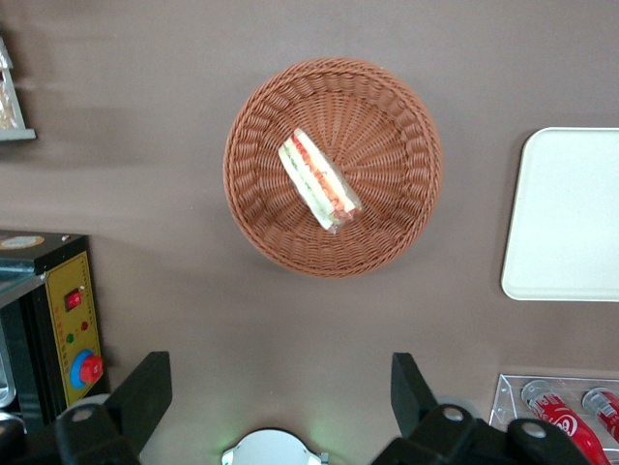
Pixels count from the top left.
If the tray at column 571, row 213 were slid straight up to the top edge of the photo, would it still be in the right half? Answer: Yes
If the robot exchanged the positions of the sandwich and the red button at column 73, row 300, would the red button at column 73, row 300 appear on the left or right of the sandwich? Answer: Right
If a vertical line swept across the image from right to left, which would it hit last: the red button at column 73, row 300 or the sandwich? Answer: The red button
